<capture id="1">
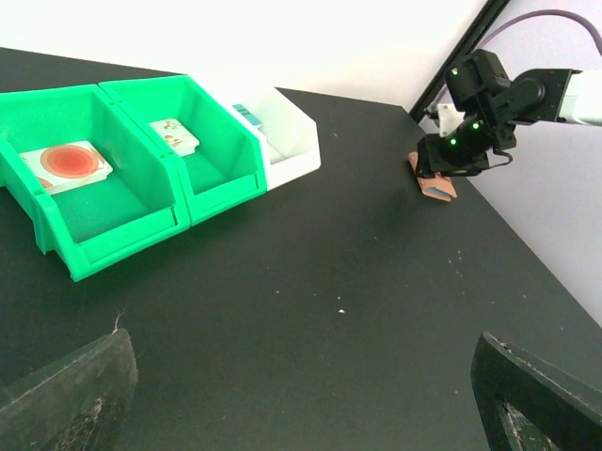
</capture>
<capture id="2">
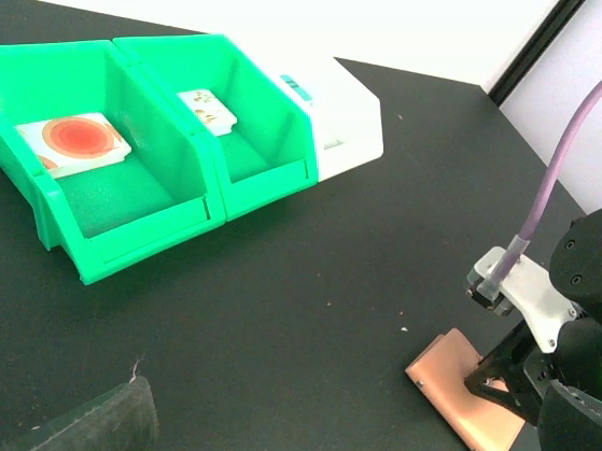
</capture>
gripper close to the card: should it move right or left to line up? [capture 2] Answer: left
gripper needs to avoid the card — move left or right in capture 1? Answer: right
